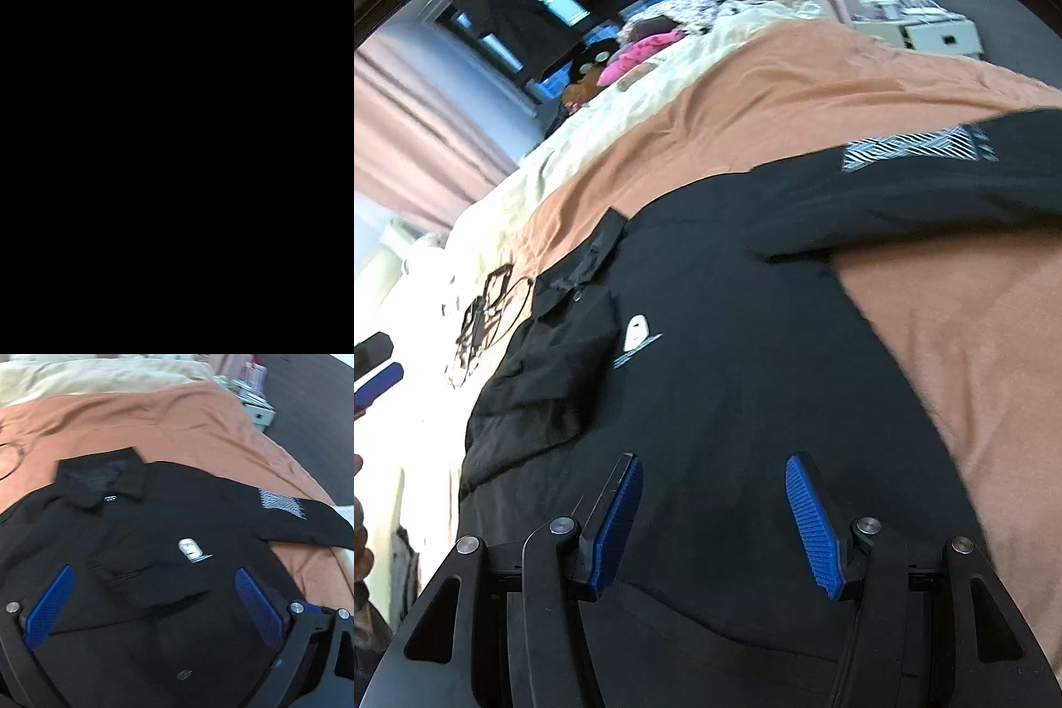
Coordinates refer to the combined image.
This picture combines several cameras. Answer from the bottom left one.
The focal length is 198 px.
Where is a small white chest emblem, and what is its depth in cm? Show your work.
Pixel: (189, 549)
Endpoints: (181, 539), (200, 560)
Size in the image = √((200 - 181)² + (560 - 539)²) = 28 px
Actual size ≈ 4.5 cm
Depth = focal length · actual size / size in the image = 198 · 4.5 / 28 = 31.8 cm
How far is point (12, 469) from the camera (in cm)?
37.5
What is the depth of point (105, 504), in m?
0.340
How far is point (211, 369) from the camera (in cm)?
82.1
